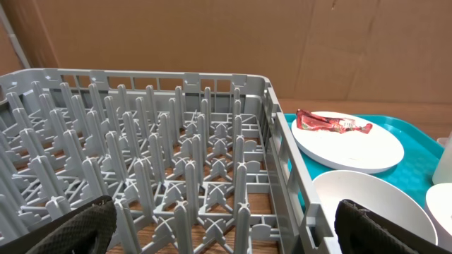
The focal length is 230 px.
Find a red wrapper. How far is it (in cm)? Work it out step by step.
Position in the image: (311, 122)
Edge pixels: (297, 118), (368, 131)
Size in the image = √((368 − 297)² + (131 − 118)²) = 72 px
Real size ≈ 13.6 cm
Distance from the camera = focal length × real size ÷ size in the image = 230 × 13.6 ÷ 72 = 43.4 cm
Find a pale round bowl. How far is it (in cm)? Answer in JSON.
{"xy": [341, 184], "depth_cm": 29.6}
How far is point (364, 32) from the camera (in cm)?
53.0
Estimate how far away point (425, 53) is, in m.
0.553
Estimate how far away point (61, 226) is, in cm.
6.7
